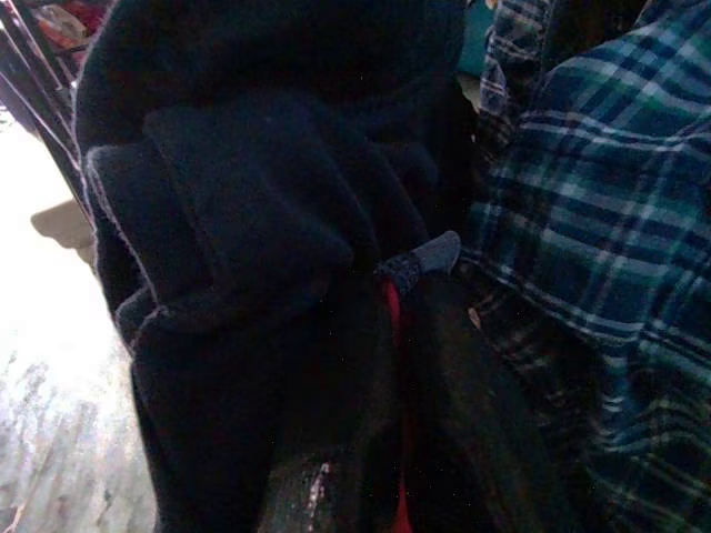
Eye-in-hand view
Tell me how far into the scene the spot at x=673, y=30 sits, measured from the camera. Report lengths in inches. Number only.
4.6
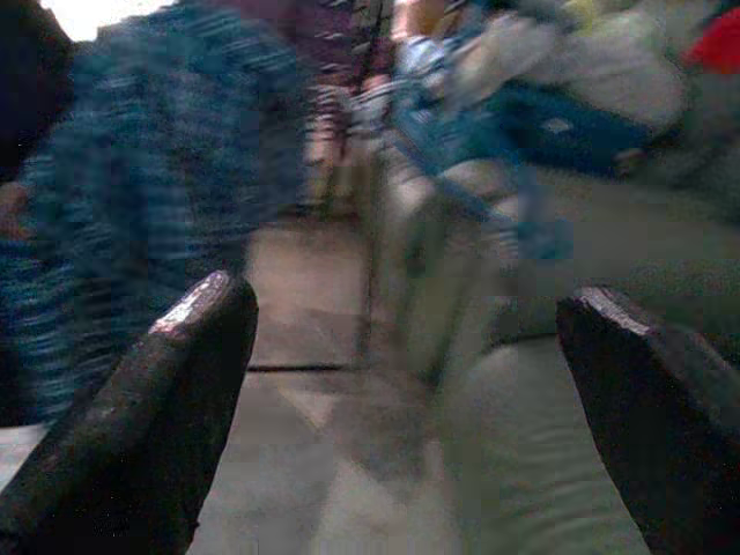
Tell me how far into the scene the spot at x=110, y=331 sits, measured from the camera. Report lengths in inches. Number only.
14.8
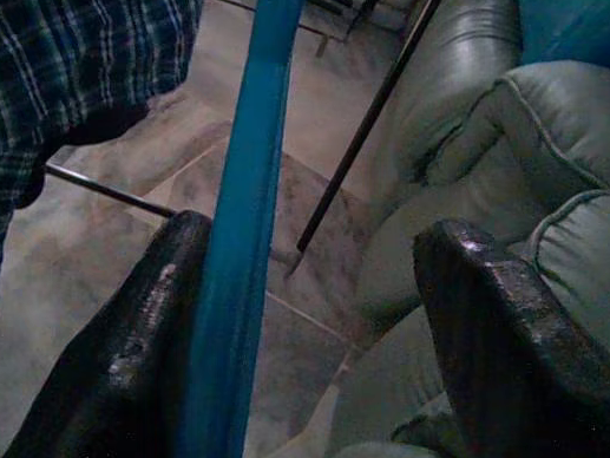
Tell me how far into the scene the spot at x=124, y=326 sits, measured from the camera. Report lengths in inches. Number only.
2.5
